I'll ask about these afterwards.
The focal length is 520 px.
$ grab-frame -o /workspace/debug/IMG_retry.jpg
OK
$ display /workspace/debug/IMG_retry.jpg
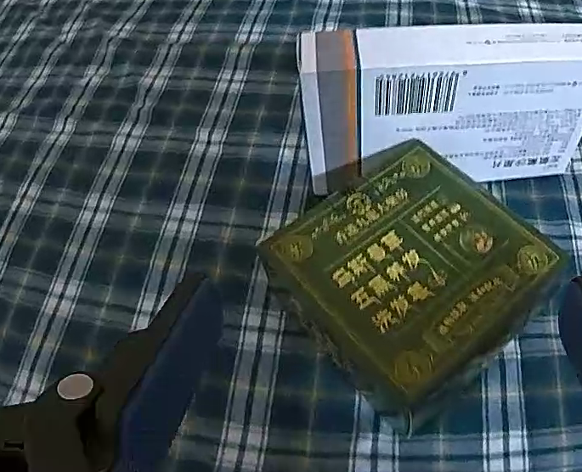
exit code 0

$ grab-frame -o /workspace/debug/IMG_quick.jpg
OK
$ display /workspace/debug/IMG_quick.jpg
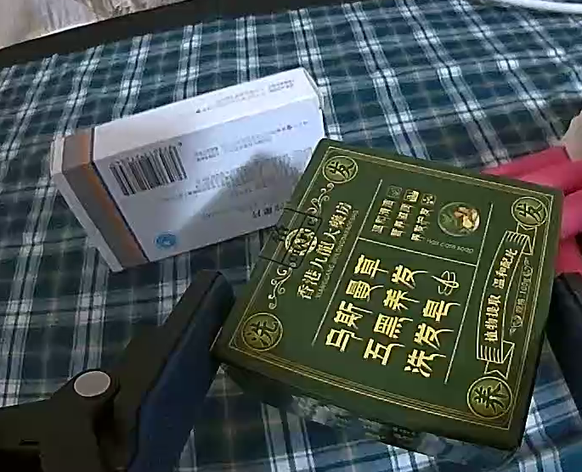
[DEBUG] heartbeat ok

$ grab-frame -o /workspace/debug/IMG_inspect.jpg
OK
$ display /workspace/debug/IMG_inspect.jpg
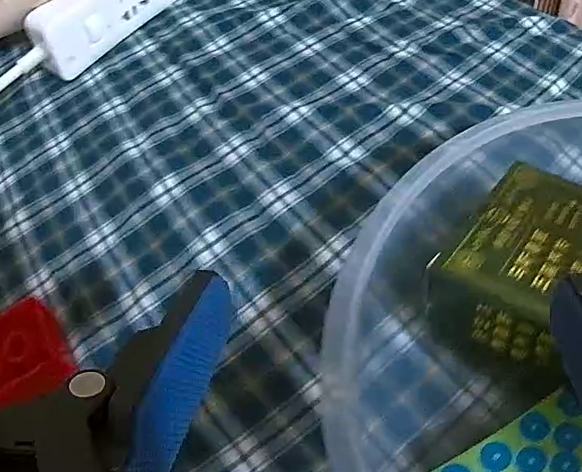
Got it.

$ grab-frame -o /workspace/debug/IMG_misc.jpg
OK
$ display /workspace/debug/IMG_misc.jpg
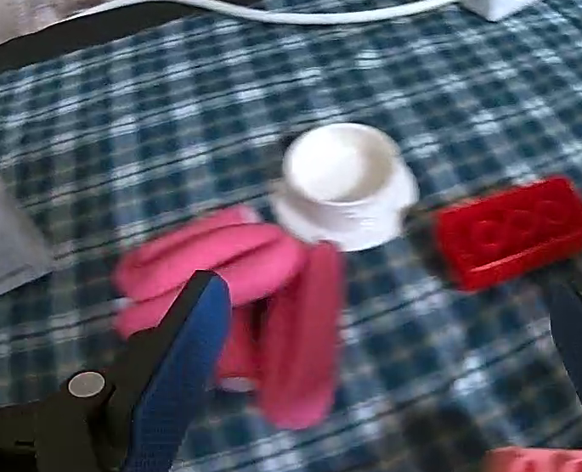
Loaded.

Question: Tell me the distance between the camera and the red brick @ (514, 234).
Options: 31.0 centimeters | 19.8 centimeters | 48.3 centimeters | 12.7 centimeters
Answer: 19.8 centimeters

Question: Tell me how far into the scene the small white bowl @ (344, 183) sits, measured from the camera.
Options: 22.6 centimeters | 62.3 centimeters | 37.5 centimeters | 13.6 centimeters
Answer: 22.6 centimeters

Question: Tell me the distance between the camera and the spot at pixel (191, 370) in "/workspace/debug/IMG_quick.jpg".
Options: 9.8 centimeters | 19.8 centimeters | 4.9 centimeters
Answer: 9.8 centimeters

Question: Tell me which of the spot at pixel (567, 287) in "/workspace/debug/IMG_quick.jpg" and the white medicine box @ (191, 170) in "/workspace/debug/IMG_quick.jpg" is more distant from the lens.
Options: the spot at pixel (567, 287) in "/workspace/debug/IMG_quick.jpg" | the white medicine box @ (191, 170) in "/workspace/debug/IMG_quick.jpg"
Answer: the white medicine box @ (191, 170) in "/workspace/debug/IMG_quick.jpg"

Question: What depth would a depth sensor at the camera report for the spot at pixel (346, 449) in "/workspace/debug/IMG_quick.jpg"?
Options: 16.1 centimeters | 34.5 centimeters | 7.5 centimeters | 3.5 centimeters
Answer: 16.1 centimeters

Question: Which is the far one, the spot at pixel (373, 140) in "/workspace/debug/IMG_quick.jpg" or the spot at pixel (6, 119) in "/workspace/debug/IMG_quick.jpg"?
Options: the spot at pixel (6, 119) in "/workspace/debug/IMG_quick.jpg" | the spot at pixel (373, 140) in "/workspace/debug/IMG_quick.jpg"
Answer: the spot at pixel (6, 119) in "/workspace/debug/IMG_quick.jpg"

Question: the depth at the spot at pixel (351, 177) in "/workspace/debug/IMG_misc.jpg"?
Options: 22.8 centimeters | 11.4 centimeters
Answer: 22.8 centimeters

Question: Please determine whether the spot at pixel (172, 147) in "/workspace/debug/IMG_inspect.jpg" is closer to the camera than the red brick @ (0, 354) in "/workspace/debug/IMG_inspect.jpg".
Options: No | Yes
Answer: No

